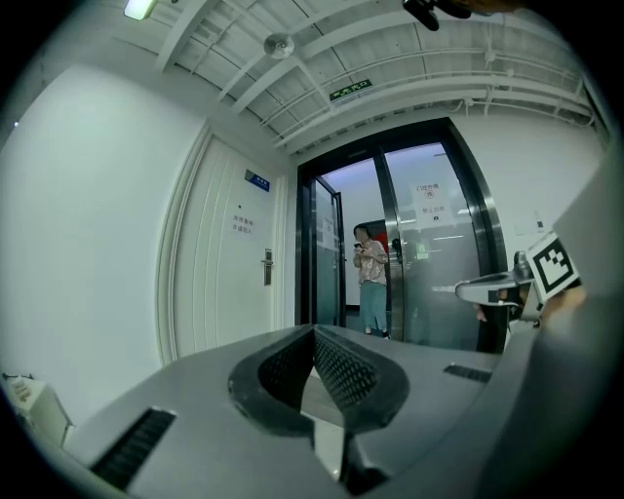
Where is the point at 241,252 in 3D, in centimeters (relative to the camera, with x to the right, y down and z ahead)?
(-56.1, 2.1, 110.9)

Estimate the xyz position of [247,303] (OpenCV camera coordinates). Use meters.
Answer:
(-0.516, 0.429, 1.087)

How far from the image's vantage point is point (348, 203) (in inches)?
105.68

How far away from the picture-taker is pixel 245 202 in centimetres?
118.1

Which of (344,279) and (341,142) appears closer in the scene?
(341,142)

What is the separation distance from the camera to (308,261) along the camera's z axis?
1.583 metres

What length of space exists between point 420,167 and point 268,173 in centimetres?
155.0

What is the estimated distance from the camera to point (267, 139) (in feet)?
4.695

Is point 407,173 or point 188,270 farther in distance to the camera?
point 407,173

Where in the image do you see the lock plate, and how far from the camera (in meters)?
[266,267], 1.306 meters

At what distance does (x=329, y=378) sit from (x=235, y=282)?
1132mm

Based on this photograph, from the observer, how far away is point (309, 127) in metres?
1.293

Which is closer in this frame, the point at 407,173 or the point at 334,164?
the point at 407,173

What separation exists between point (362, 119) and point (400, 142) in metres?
0.484

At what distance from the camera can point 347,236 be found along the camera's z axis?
8.382 feet

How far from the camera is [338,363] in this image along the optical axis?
0.073 meters

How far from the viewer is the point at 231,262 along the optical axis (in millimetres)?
1028

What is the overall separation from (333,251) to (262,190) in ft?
4.045
